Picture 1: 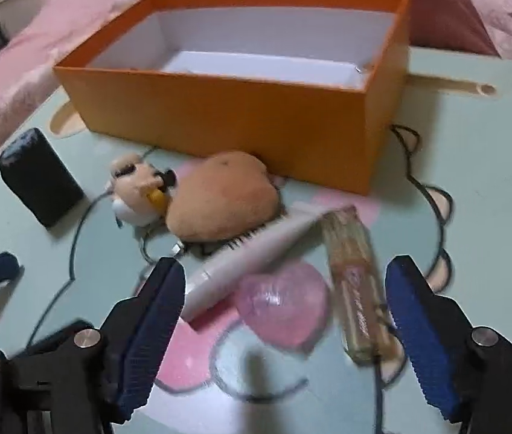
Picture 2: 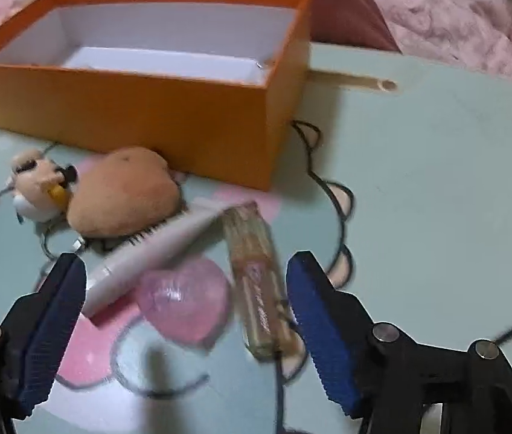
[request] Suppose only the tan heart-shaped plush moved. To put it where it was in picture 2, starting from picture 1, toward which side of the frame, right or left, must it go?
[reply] left
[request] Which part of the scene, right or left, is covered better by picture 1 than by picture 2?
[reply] left
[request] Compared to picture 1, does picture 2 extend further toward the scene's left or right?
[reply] right
